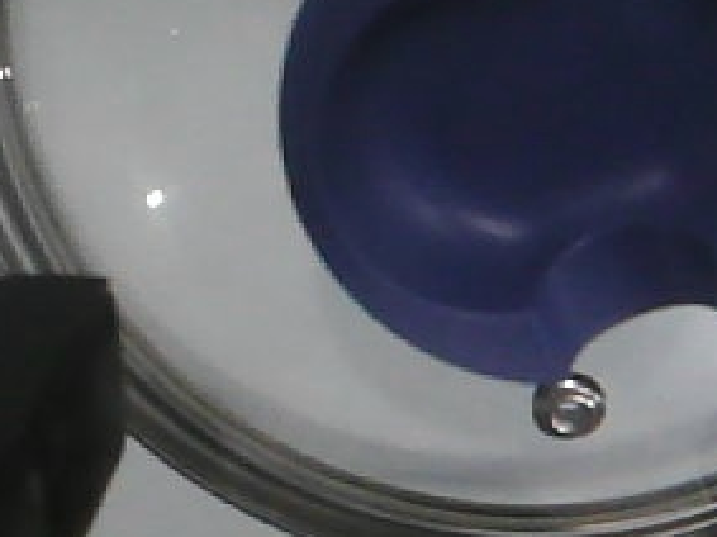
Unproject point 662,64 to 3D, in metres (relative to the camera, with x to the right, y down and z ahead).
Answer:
(0.035, -0.023, 0.140)

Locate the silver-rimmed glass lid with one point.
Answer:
(538, 44)

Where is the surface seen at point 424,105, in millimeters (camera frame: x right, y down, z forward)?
(7, -19, 144)

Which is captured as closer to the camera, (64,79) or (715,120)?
(715,120)

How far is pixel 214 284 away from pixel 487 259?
0.072 metres

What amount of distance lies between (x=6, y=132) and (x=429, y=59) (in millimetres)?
84

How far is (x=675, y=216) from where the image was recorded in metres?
0.141

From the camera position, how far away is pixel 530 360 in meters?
0.143

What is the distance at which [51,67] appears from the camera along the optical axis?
19.8cm

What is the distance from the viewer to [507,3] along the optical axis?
138mm

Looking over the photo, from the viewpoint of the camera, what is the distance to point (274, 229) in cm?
20.2

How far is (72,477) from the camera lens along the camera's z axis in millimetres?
100

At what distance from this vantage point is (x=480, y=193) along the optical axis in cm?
14.7

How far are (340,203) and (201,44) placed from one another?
0.207 ft

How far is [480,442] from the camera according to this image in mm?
210

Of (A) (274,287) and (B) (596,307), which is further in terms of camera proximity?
(A) (274,287)

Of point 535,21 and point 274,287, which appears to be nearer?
point 535,21

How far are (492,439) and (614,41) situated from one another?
0.291ft
